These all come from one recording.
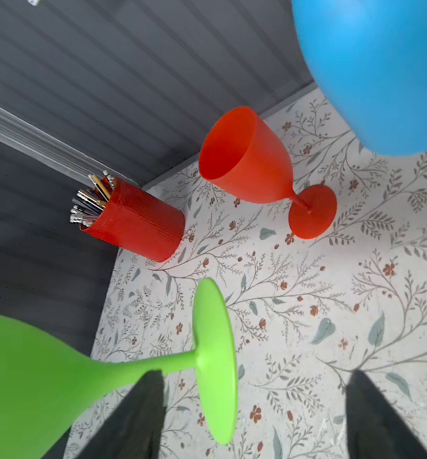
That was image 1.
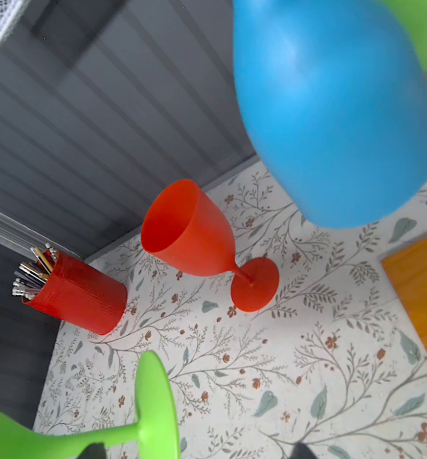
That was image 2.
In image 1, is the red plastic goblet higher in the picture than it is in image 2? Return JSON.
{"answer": "yes"}
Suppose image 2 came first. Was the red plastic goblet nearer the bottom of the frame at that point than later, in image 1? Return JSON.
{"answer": "yes"}
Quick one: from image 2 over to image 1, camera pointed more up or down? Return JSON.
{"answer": "down"}
